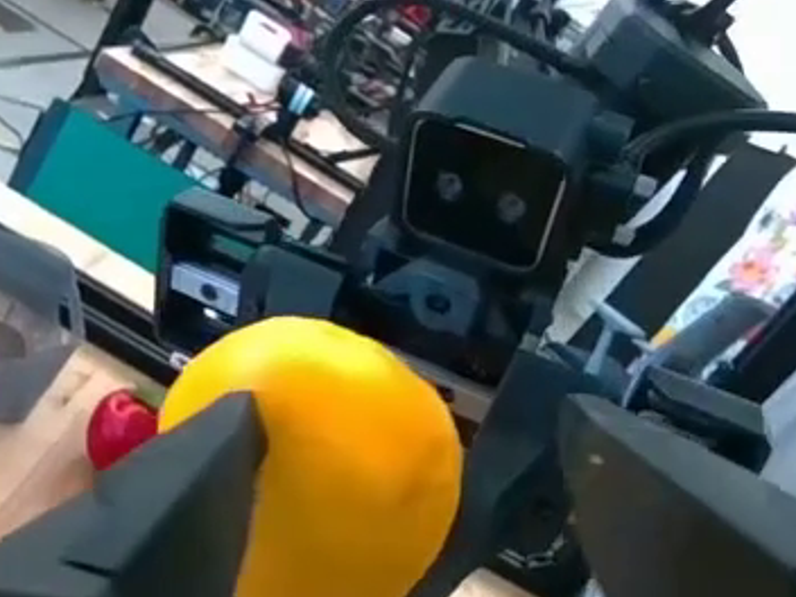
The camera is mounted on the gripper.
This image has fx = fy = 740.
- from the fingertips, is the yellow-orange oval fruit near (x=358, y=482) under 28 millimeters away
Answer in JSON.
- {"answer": true}
